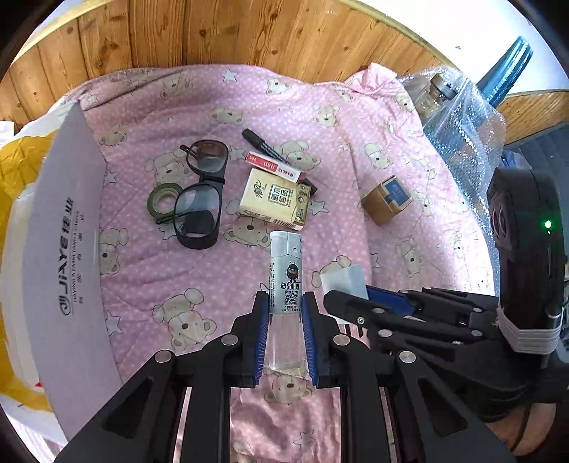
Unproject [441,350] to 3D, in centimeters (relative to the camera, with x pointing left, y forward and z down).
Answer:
(-7.5, 7.5, 5.2)

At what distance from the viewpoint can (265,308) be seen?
0.11 meters

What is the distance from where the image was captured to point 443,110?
0.37 meters

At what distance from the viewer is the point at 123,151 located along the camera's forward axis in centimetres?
22.6

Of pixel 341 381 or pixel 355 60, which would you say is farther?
pixel 355 60

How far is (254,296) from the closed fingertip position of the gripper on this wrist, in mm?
98

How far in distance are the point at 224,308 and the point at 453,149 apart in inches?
26.34

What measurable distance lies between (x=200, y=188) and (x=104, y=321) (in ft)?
0.61

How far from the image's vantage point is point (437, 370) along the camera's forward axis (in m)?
0.06

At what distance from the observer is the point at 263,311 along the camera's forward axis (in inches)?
4.03

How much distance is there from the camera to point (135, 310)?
0.18 meters

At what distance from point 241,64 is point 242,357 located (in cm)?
41.7

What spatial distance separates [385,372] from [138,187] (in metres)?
0.29

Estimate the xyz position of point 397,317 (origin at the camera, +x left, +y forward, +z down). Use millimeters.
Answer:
(-62, 104, 42)

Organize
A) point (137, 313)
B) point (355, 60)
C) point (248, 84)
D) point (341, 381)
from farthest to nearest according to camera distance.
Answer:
point (355, 60) > point (248, 84) > point (137, 313) > point (341, 381)

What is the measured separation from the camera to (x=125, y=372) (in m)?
0.15

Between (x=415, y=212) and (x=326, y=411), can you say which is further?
(x=415, y=212)

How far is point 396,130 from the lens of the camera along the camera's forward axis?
0.39 meters

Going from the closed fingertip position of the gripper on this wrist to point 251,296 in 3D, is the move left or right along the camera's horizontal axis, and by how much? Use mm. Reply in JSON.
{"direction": "left", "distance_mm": 34}

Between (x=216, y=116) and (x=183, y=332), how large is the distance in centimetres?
28.7

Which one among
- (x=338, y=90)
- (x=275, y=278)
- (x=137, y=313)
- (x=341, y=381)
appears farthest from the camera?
(x=338, y=90)

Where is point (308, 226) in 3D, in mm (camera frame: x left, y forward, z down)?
(-29, 264, -18)

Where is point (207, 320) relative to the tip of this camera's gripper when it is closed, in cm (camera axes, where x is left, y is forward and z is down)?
(7.7, 6.8, 4.4)

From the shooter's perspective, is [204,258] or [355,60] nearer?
[204,258]

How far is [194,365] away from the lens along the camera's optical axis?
0.07m

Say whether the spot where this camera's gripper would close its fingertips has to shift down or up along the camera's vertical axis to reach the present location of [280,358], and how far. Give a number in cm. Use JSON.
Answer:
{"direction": "down", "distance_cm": 3.5}
